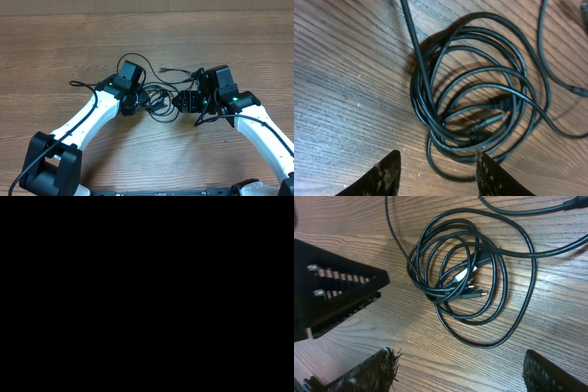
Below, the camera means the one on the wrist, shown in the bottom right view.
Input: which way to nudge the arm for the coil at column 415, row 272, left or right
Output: left
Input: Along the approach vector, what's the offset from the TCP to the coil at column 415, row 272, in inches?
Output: about 6.7 inches
